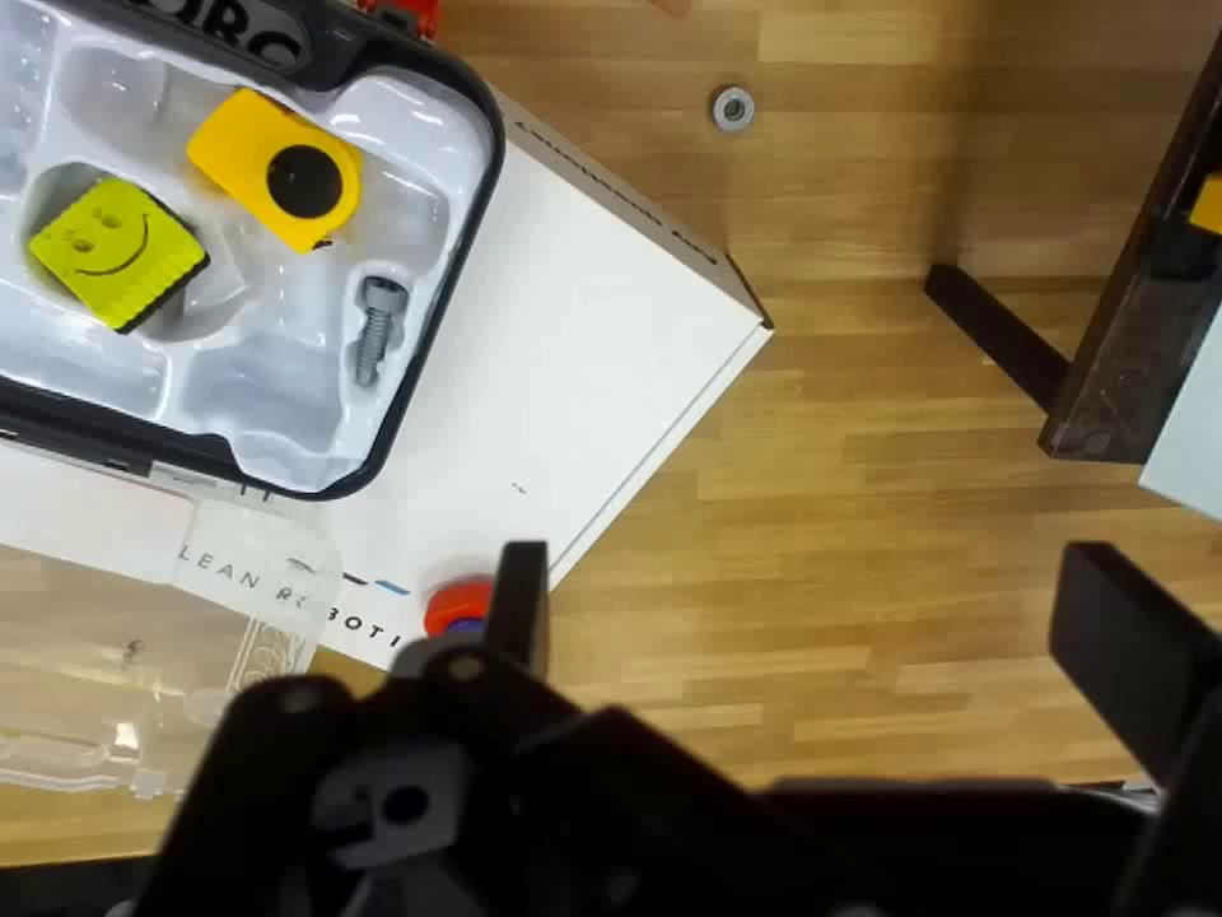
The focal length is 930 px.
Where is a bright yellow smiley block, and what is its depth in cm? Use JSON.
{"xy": [119, 250], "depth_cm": 40.3}
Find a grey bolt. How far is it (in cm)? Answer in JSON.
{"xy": [385, 297], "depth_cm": 43.2}
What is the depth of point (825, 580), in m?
0.79
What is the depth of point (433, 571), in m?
0.59
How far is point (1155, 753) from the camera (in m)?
0.13
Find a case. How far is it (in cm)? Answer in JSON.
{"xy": [28, 670], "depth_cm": 61.9}
